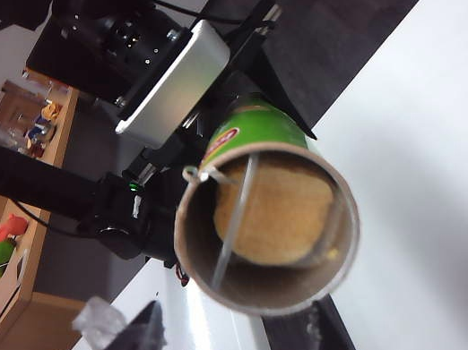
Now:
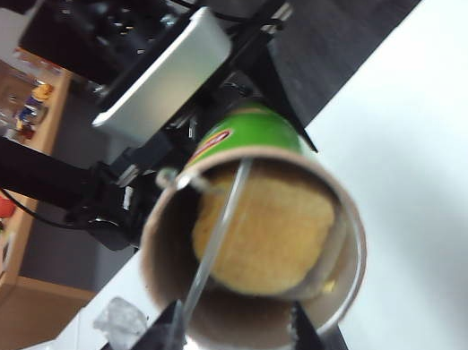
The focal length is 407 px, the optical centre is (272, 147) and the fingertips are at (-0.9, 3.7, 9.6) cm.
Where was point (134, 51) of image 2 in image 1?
[143, 61]
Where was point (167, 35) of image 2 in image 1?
[173, 47]
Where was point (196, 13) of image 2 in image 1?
[197, 26]
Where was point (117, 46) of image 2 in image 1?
[125, 56]
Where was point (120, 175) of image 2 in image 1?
[139, 173]
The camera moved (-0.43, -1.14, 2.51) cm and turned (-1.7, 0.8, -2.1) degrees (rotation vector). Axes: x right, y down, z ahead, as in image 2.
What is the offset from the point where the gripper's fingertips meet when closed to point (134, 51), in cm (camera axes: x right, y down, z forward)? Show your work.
Same point in image 1: (143, 61)
Lens distortion: small, but there's too little parallax to triangulate reliably
Depth by eye ≈ 21.7 cm
Right of the camera = (x − centre x) × depth / focal length = (134 − 272) × 21.7 / 407 = -7.4 cm
Down from the camera = (y − centre y) × depth / focal length = (51 − 147) × 21.7 / 407 = -5.1 cm
Offset = (right, down, depth) − fingertips = (-7.4, -5.1, 21.7) − (-0.9, 3.7, 9.6) = (-6.5, -8.8, 12.1) cm
Would the fingertips close on that exact spot? no
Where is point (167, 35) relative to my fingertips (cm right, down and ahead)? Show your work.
Same point in image 1: (173, 47)
Lens distortion: small
With the camera's turn undone = (173, 47) rotated by (1.7, -0.8, 2.1) degrees = (170, 30)
Disparity in y = 30 − 35 = -5 px, too small to triangulate
Depth by eye ≈ 18.7 cm
Right of the camera = (x − centre x) × depth / focal length = (167 − 272) × 18.7 / 407 = -4.8 cm
Down from the camera = (y − centre y) × depth / focal length = (35 − 147) × 18.7 / 407 = -5.1 cm
Offset = (right, down, depth) − fingertips = (-4.8, -5.1, 18.7) − (-0.9, 3.7, 9.6) = (-3.9, -8.8, 9.1) cm
Would the fingertips close on that exact spot? no
